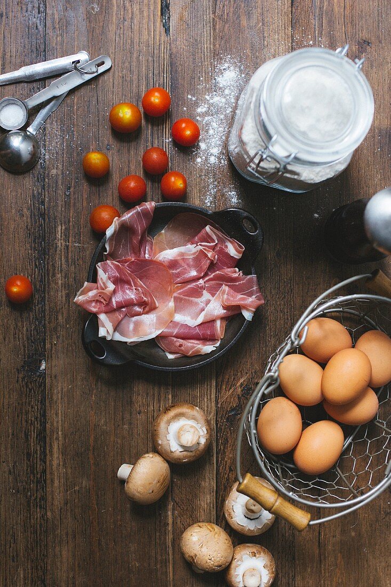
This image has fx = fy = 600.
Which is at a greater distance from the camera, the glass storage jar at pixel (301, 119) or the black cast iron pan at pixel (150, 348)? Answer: the black cast iron pan
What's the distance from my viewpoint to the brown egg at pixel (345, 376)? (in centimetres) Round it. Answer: 53 cm
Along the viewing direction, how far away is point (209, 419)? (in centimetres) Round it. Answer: 60 cm
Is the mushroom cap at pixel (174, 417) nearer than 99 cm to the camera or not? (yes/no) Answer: yes
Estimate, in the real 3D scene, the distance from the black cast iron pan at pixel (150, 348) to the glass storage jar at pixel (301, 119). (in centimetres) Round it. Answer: 25 cm
